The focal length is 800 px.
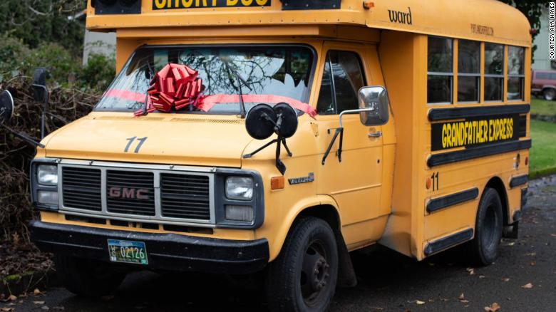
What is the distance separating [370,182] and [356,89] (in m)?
0.76

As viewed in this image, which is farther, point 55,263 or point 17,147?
point 17,147

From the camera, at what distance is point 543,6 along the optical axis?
14.4 m

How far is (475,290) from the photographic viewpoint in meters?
7.25

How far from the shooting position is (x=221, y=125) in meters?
5.65

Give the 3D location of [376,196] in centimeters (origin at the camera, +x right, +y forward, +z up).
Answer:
(80, 657, -33)

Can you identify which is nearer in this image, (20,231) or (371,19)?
(371,19)

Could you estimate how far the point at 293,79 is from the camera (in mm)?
6074

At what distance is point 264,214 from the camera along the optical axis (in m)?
5.16

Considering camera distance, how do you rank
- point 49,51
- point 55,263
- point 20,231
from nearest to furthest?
point 55,263
point 20,231
point 49,51

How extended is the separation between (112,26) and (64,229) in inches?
73.0

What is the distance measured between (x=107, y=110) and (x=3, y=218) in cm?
178

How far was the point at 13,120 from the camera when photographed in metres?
7.60

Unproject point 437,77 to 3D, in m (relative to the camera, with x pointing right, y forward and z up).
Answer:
(1.41, 7.10, 0.70)

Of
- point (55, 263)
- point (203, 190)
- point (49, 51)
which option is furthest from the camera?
point (49, 51)

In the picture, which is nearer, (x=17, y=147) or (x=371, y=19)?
(x=371, y=19)

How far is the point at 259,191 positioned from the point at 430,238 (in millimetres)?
2458

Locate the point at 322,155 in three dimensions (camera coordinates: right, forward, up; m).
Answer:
(0.32, 5.83, 0.00)

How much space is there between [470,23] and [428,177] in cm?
176

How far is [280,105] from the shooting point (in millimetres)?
5137

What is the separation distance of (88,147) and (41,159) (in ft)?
1.38

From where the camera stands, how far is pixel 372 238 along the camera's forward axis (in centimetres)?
673

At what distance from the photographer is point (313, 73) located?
6.05m
